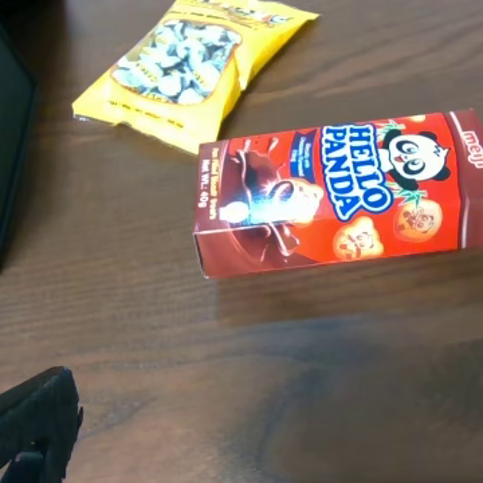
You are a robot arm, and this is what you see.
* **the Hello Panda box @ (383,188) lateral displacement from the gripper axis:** right: 1.7 in
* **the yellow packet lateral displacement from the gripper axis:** left: 2.9 in
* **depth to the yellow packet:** 11.0 in
